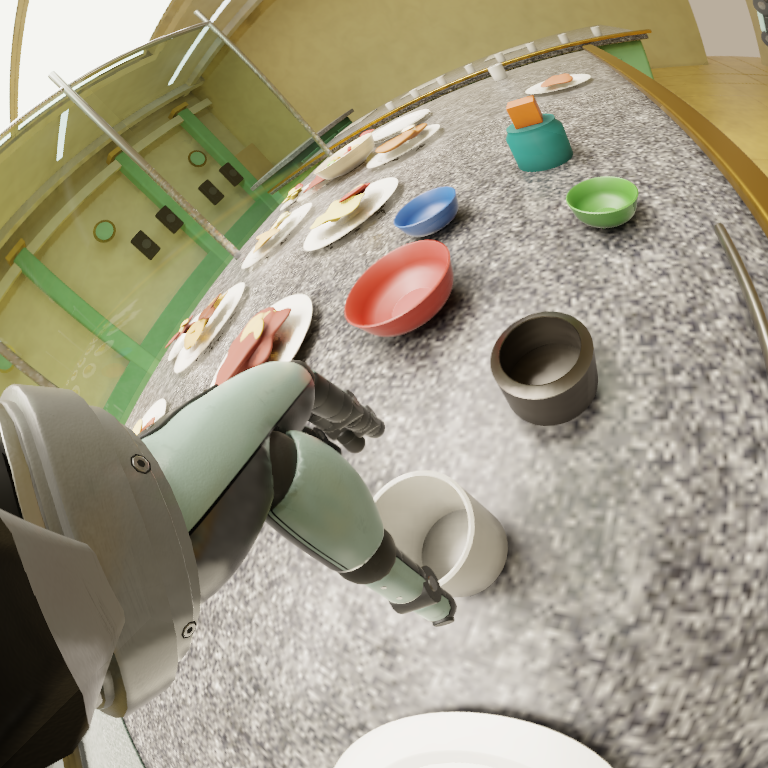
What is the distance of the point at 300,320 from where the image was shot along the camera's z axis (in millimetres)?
692

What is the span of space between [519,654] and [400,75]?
6812 mm

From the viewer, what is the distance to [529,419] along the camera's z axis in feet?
1.01

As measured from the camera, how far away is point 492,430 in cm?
33.4

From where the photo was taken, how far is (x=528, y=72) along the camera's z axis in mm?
1206

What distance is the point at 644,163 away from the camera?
0.40 meters

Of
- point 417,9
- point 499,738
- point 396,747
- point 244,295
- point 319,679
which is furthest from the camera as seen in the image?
point 417,9

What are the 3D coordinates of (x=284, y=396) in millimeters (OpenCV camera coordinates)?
(-30, 4, 103)

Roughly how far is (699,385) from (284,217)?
1.53 meters

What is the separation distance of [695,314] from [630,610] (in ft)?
0.95

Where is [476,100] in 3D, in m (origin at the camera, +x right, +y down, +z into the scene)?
(0.446, -1.366, 1.227)

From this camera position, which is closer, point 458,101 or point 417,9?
point 458,101

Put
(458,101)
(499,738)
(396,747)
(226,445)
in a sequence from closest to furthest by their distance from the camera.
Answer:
(226,445) → (499,738) → (396,747) → (458,101)

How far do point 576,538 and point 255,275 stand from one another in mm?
1359

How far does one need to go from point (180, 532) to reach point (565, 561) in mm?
277

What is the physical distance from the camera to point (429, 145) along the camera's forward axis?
1062 millimetres

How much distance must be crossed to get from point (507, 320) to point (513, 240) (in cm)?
17.3

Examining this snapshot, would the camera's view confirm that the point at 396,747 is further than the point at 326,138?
No

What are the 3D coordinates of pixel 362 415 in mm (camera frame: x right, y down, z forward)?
(-12, 17, 187)

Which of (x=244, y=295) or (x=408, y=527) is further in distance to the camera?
(x=244, y=295)

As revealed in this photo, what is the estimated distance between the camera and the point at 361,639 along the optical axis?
0.28 metres

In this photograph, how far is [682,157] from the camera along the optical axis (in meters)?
0.35

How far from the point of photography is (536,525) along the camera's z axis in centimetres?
25.6
